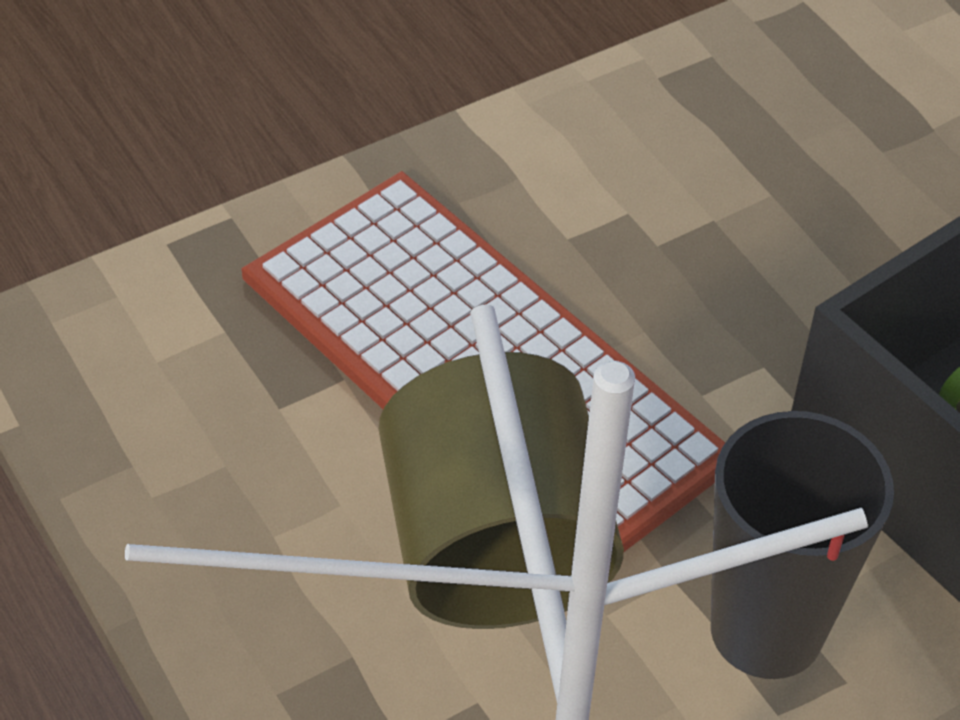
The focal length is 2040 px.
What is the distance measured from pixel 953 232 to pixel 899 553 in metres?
0.183

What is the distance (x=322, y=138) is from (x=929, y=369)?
109.9cm

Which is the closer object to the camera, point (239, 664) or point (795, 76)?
point (239, 664)

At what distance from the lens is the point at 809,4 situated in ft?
4.757

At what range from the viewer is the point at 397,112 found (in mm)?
2240

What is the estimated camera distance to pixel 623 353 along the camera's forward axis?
48.88 inches

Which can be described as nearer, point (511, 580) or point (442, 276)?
point (511, 580)

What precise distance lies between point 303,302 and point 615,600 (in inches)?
22.16

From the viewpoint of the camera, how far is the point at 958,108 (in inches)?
54.57

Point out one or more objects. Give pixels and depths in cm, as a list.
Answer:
- cup [776,495]: 79.4 cm

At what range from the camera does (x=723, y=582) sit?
773 millimetres

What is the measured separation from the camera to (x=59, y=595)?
1835 millimetres

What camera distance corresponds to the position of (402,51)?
2.303 meters

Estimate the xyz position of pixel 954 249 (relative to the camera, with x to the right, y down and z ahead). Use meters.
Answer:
(0.269, -0.063, 1.158)

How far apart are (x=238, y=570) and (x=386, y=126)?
3.782 ft

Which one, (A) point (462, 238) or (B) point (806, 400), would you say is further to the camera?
(A) point (462, 238)

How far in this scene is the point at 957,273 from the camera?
3.884 ft

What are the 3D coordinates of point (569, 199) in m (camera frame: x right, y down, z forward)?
(0.058, -0.104, 1.322)
